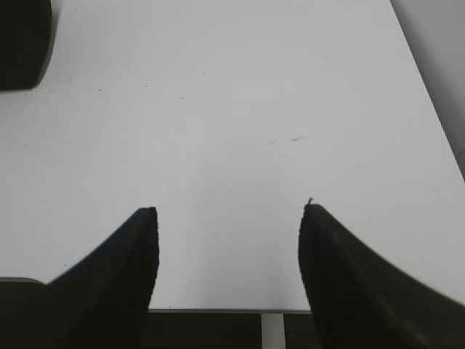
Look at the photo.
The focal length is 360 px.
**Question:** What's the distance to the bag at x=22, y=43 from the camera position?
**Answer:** 0.391 m

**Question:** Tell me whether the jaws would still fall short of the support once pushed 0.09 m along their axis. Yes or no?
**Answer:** yes

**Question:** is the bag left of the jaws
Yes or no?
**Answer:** yes

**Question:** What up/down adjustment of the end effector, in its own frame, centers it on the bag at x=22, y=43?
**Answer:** 0.028 m up

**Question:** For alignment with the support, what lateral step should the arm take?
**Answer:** 0.038 m right

